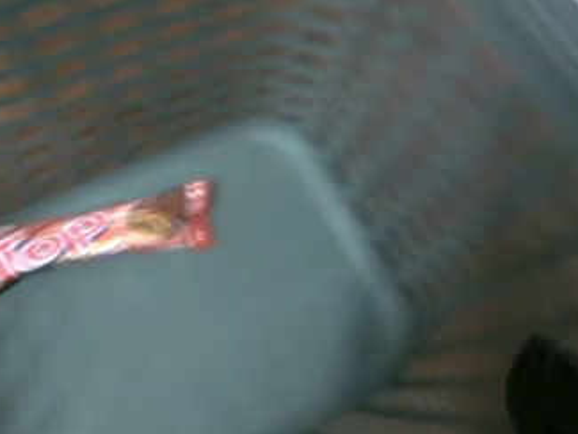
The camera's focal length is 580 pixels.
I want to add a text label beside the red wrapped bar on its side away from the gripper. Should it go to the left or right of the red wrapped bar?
Left
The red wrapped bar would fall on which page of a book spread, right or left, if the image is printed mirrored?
Right
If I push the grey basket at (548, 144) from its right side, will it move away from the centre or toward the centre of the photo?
Toward the centre
